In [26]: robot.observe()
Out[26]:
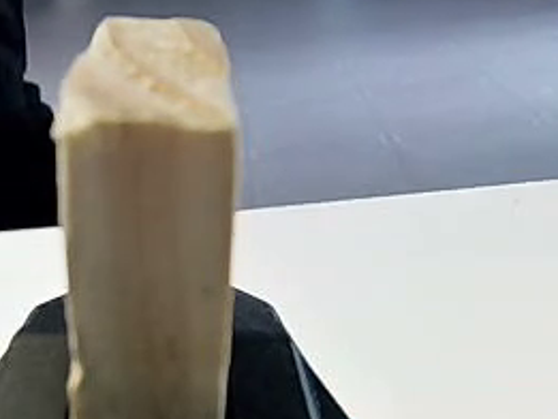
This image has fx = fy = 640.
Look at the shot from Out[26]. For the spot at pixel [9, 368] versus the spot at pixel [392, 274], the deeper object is the spot at pixel [392, 274].
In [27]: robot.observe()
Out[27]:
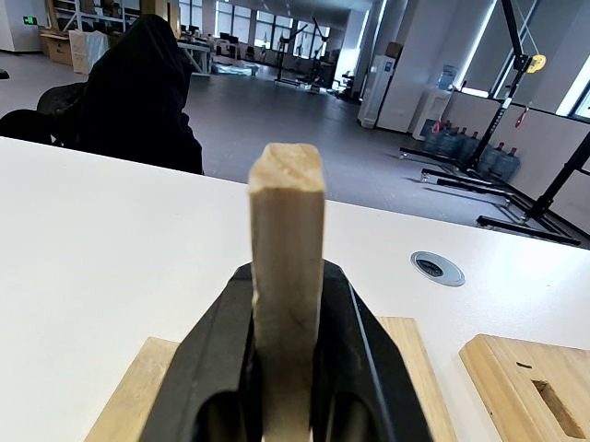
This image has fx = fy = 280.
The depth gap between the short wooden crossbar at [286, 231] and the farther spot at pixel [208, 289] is 18.2 centimetres.
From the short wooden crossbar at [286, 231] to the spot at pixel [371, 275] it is 25.4 centimetres.
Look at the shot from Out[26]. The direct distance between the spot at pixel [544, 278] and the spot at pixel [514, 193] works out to 9.3 centimetres.
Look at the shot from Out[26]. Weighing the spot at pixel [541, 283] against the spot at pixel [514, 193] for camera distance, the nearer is the spot at pixel [541, 283].
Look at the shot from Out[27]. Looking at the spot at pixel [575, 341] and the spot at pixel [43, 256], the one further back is the spot at pixel [575, 341].
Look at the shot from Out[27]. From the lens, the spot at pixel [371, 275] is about 28.4 centimetres away.
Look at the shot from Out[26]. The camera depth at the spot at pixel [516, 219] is 40.8 centimetres.
